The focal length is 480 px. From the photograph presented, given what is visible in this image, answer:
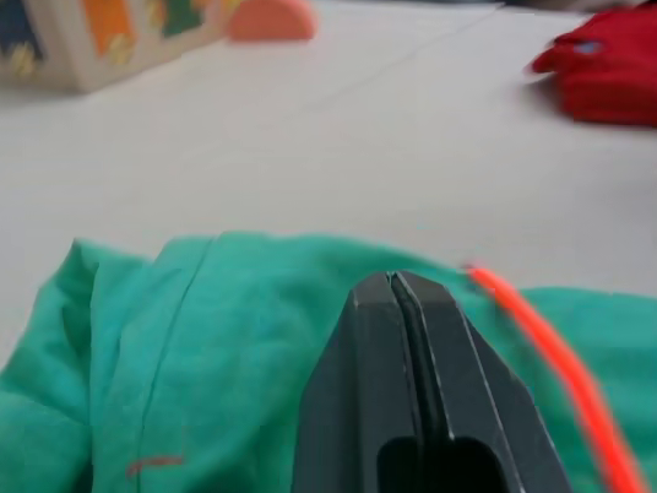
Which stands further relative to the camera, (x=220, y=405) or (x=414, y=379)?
(x=220, y=405)

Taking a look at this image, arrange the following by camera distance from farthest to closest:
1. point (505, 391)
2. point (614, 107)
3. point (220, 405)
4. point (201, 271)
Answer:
point (614, 107) > point (201, 271) > point (220, 405) > point (505, 391)

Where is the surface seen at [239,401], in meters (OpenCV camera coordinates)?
(-0.017, 0.029, 0.092)

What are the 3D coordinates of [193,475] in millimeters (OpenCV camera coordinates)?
(-23, 38, 80)

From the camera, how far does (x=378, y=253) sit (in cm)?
13.7

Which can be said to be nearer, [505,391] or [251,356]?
[505,391]

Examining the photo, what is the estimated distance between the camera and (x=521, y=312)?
12.5cm

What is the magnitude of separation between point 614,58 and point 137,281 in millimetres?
346

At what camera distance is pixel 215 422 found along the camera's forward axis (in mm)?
88

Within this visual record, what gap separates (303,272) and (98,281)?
0.178ft

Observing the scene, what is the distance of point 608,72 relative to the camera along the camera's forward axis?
321mm

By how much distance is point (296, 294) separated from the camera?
118 millimetres

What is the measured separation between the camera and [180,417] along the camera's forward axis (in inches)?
3.52

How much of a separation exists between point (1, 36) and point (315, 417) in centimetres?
52.1

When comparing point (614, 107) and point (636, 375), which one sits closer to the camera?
point (636, 375)

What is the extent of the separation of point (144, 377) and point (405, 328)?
0.057 meters

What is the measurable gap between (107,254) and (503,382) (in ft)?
0.379

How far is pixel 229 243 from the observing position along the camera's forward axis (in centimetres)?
13.8

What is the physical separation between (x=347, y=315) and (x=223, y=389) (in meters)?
0.034

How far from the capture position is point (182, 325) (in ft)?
0.355

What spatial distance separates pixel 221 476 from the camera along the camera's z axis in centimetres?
8.2

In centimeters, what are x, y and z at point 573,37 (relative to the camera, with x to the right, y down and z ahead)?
(18.9, -16.2, 36.7)

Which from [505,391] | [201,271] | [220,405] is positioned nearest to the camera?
[505,391]
